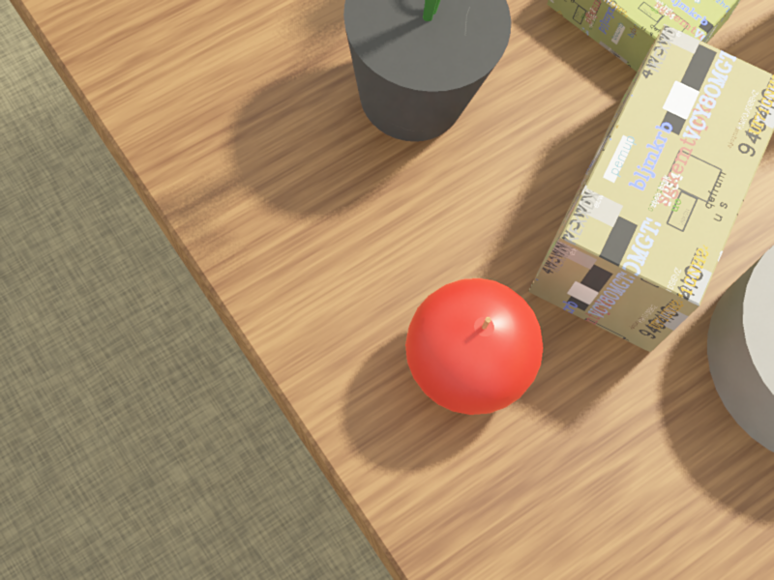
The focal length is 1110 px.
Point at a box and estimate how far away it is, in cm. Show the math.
Pixel: (661, 191)
Endpoints: (600, 326), (732, 56)
Span in pixels = sqrt((732 - 600)^2 + (326 - 56)^2) = 301 px
Real span ≈ 14.8 cm
Depth = focal length * real span / span in pixels = 1110 * 14.8 / 301 = 54.6 cm
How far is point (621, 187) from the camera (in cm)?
51.6
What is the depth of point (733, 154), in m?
0.53
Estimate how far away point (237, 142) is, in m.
0.59
